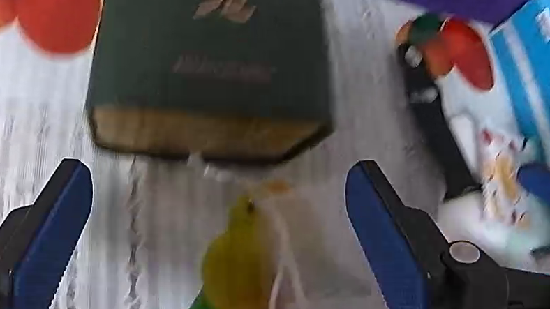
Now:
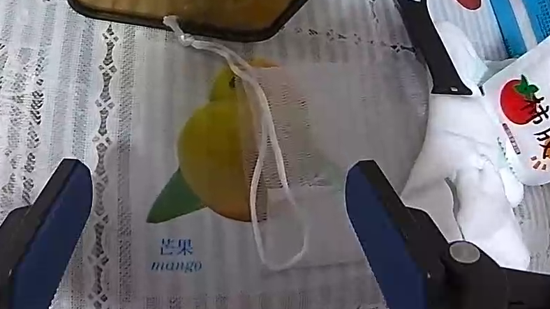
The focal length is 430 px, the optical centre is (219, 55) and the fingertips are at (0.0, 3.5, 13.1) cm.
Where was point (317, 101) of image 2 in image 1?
[330, 220]
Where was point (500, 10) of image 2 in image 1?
[513, 88]
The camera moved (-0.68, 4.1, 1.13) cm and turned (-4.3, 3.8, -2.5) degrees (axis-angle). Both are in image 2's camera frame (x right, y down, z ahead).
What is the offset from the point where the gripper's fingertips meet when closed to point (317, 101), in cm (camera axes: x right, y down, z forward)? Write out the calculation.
Match in image 1: (330, 220)
Lens distortion: too large to triangulate
Depth by eye ≈ 17.4 cm
Right of the camera = (x - centre x) × depth / focal length = (317 - 219) × 17.4 / 430 = 4.0 cm
Down from the camera = (y - centre y) × depth / focal length = (101 - 55) × 17.4 / 430 = 1.9 cm
Offset = (right, down, depth) - fingertips = (4.0, 1.9, 17.4) - (0.0, 3.5, 13.1) = (4.0, -1.6, 4.3) cm
Between the fingers? no
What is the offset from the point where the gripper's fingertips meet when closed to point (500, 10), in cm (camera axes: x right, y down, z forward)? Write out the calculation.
Match in image 1: (513, 88)
Lens distortion: too large to triangulate
Depth by eye ≈ 23.6 cm
Right of the camera ≈ 18.4 cm
Down from the camera ≈ -3.0 cm
Offset = (right, down, depth) - fingertips = (18.4, -3.0, 23.6) - (0.0, 3.5, 13.1) = (18.4, -6.5, 10.5) cm
Between the fingers? no
